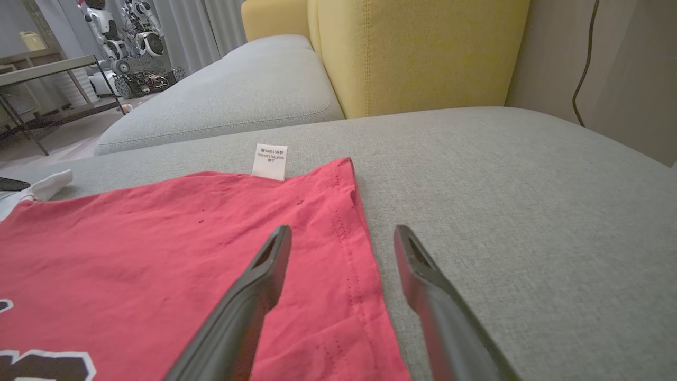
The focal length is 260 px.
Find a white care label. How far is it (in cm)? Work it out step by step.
Location: (271, 154)
Edges: (268, 177), (271, 145)
Size in the image = √((271 - 268)² + (177 - 145)²) = 32 px
True size ≈ 2.8 cm
Depth = focal length · true size / size in the image = 260 · 2.8 / 32 = 22.8 cm
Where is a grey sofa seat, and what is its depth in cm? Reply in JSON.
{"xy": [262, 89], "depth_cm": 62.7}
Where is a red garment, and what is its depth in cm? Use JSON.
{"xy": [125, 258], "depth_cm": 16.4}
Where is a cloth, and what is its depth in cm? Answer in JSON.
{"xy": [53, 183], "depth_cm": 24.3}
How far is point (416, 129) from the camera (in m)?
0.308
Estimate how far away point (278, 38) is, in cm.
210.7
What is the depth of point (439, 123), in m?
0.324
